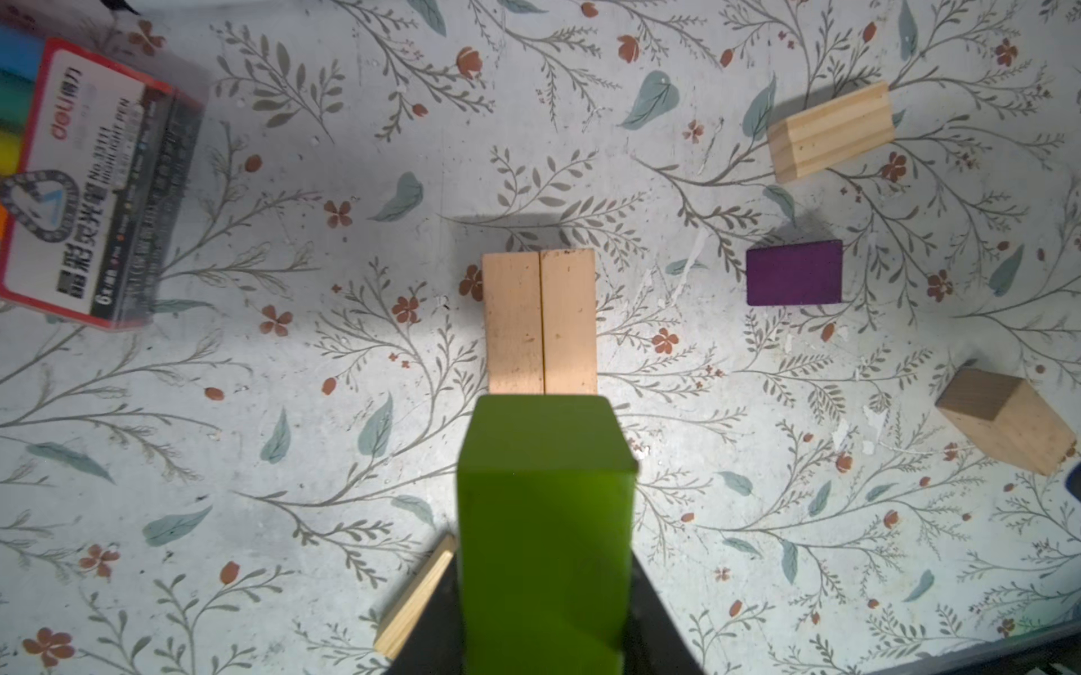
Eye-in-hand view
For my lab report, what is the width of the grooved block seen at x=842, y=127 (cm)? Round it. 3
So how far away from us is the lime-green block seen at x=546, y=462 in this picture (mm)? 62
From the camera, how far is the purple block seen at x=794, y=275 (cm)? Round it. 20
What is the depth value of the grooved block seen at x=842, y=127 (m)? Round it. 0.19
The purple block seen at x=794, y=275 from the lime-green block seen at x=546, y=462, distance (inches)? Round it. 8
